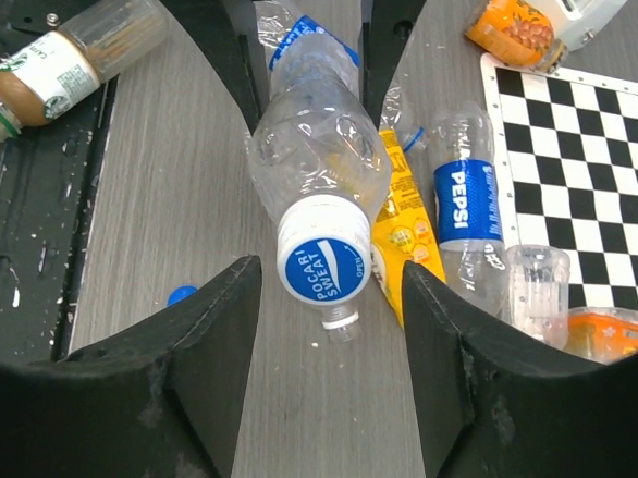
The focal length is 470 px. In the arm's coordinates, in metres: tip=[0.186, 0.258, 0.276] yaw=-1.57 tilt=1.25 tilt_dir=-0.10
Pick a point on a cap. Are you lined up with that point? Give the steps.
Cap: at (323, 228)
Going straight down, the gripper lands at: (328, 271)
Error right in the image ~ -0.005 m
Error up in the image ~ 0.010 m
Image right, in the arm's axes = (cos(yaw), sin(yaw)) = (cos(-1.57), sin(-1.57)) = (0.001, -1.000)
Image up, in the arm's axes = (-sin(yaw), cos(yaw)) = (1.000, 0.001)
Move = error right * image right + error up * image up = -0.005 * (0.001, -1.000) + 0.010 * (1.000, 0.001) = (0.010, 0.005) m
New position = tip + move = (0.186, 0.258) + (0.010, 0.005) = (0.196, 0.263) m
Distance to move = sqrt(0.010**2 + 0.005**2) = 0.011 m
Lined up (within 0.02 m)? 0.011 < 0.02, so yes
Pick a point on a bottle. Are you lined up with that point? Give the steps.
Bottle: at (38, 83)
Going straight down, the gripper lands at: (328, 271)
Error right in the image ~ -0.168 m
Error up in the image ~ 0.180 m
Image right, in the arm's axes = (cos(yaw), sin(yaw)) = (cos(-1.57), sin(-1.57)) = (0.001, -1.000)
Image up, in the arm's axes = (-sin(yaw), cos(yaw)) = (1.000, 0.001)
Move = error right * image right + error up * image up = -0.168 * (0.001, -1.000) + 0.180 * (1.000, 0.001) = (0.180, 0.168) m
New position = tip + move = (0.186, 0.258) + (0.180, 0.168) = (0.366, 0.426) m
Distance to move = sqrt(0.180**2 + 0.168**2) = 0.246 m
Lined up (within 0.02 m)? 0.246 >= 0.02, so no
